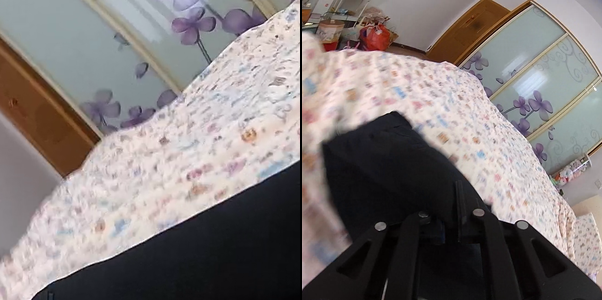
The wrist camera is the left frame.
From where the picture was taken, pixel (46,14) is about 225.8 centimetres away.
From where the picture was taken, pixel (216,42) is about 206.8 centimetres away.
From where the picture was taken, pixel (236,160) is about 46.7 centimetres away.
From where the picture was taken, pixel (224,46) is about 206.5 centimetres away.
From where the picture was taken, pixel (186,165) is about 61.9 centimetres away.
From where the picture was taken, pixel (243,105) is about 71.2 centimetres away.
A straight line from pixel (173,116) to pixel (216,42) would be 119.8 centimetres long.
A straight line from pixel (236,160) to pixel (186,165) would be 16.4 centimetres long.
